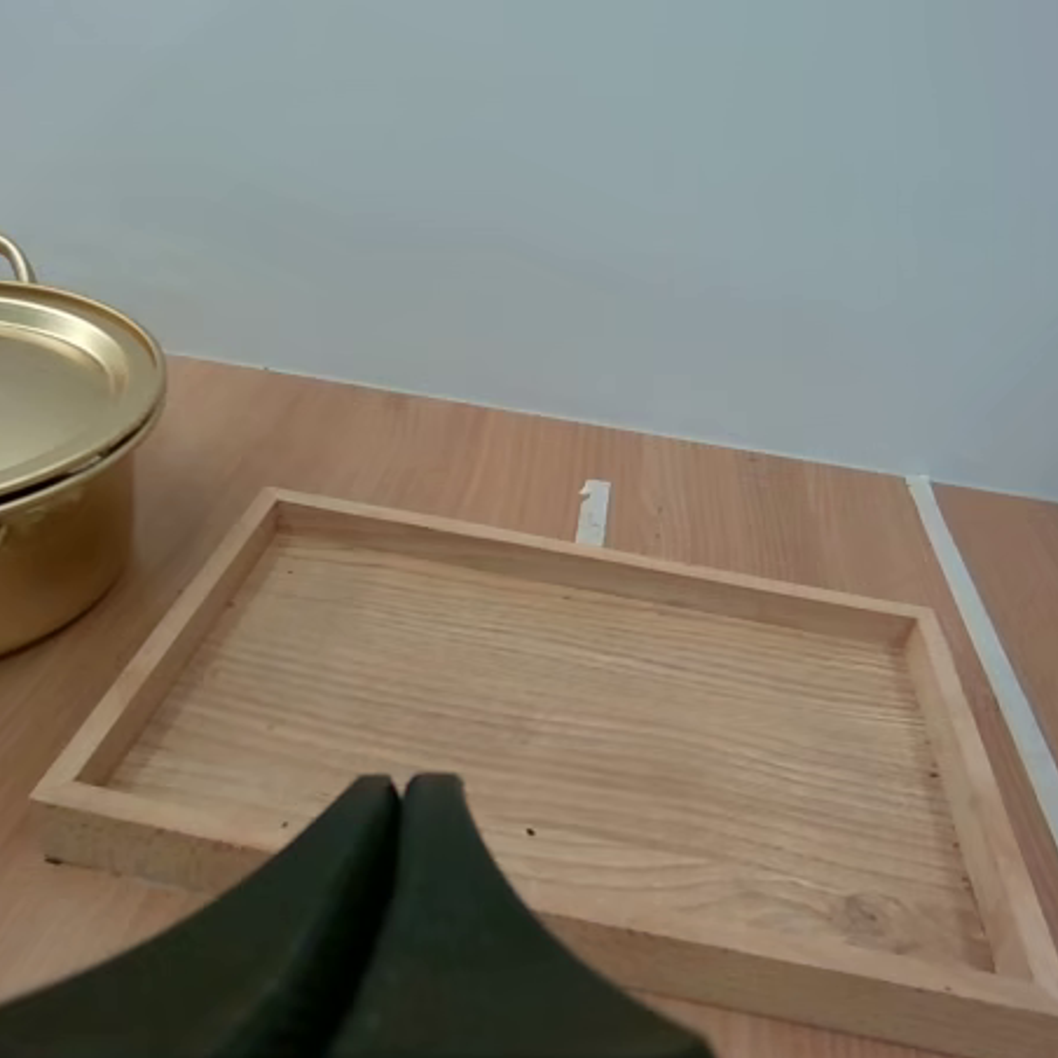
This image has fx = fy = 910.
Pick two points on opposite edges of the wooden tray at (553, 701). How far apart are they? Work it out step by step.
Actual span ≈ 26.0 cm
Edge pixels: (134, 657), (1016, 850)
Span in the image = √((1016 − 134)² + (850 − 657)²) = 903 px
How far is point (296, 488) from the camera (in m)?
0.40
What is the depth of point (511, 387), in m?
0.48
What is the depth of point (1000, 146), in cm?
38.1
